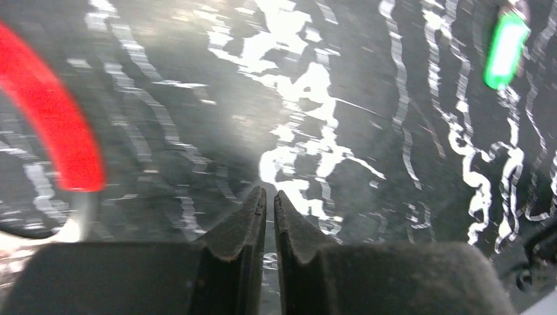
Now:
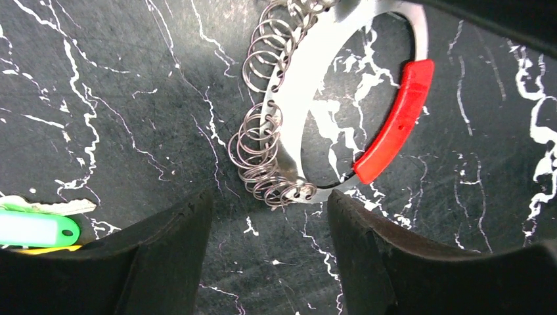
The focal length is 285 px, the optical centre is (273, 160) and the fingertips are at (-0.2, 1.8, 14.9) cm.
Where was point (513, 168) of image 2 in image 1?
[454, 208]
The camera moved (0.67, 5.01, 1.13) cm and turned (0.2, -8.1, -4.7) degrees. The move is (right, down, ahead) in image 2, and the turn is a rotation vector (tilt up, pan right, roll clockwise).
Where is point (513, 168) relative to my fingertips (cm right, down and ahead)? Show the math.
In image 1: (454, 208)
Lens distortion: small
With the camera's turn undone = (454, 208) rotated by (-0.2, 8.1, 4.7) degrees = (511, 232)
Parallax in y = 232 - 168 = 64 px
Pixels from centre = 232 - 160 = 72 px
Depth = (focal length * move down - pixels from centre * move ahead) / parallax = (285 * 5.01 - 72 * 1.13) / 64 = (1427.85 - 81.36) / 64 = 1346.49 / 64 = 21.0 cm
Right of the camera ≈ 18.0 cm
Down from the camera ≈ 0.6 cm
From the fingertips = (right, down, depth) - fingertips = (18.0, 0.6, 21.0) - (-0.2, 1.8, 14.9) = (18.2, -1.2, 6.1) cm
Would closing now pinch that exact spot? no
